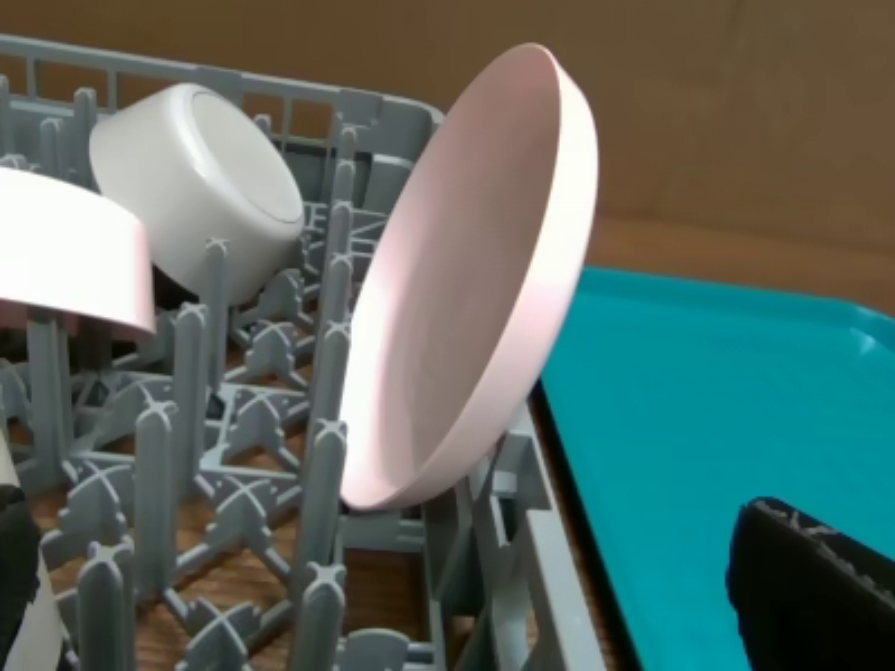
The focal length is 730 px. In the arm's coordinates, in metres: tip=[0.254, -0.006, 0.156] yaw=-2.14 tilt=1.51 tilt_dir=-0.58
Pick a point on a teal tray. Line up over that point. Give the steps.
Teal tray: at (735, 394)
Spot straight below the gripper: below the picture
Offset right in the picture ≈ 0.243 m
Offset up in the picture ≈ 0.274 m
Picture right, in the arm's axes = (cos(yaw), sin(yaw)) = (cos(-2.14), sin(-2.14)) = (-0.539, -0.842)
Picture up, in the arm's axes = (-sin(yaw), cos(yaw)) = (0.842, -0.539)
Move = offset right · picture right + offset up · picture up = 0.243 · (-0.539, -0.842) + 0.274 · (0.842, -0.539) = (0.100, -0.352) m
New position = tip + move = (0.254, -0.006) + (0.100, -0.352) = (0.354, -0.358) m
Length of the move = √(0.100² + (-0.352)²) = 0.366 m
Already lined up (within 0.02 m)? 0.366 ≥ 0.02, so no
